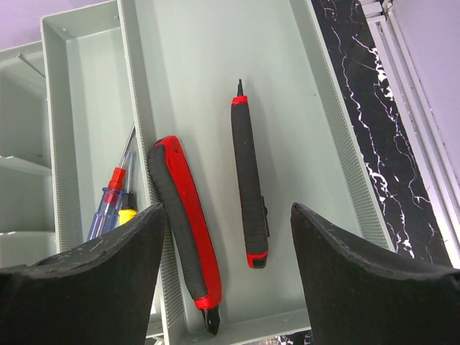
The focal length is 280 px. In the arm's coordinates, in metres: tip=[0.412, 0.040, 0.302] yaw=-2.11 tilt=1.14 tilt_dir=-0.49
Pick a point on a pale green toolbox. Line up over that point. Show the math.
Pale green toolbox: pixel (155, 64)
Where the gripper would land: (240, 223)
Error right in the picture ≈ -0.084 m
Error up in the picture ≈ 0.158 m
Picture right, in the arm's axes = (cos(yaw), sin(yaw)) = (cos(-2.11), sin(-2.11)) = (-0.513, -0.858)
Picture up, in the arm's axes = (-sin(yaw), cos(yaw)) = (0.858, -0.513)
Move = error right × picture right + error up × picture up = -0.084 × (-0.513, -0.858) + 0.158 × (0.858, -0.513) = (0.179, -0.009) m
New position = tip + move = (0.412, 0.040) + (0.179, -0.009) = (0.591, 0.031) m
Distance to move = √(0.179² + (-0.009)²) = 0.179 m
Lined up before the move (within 0.02 m)? 0.179 ≥ 0.02, so no
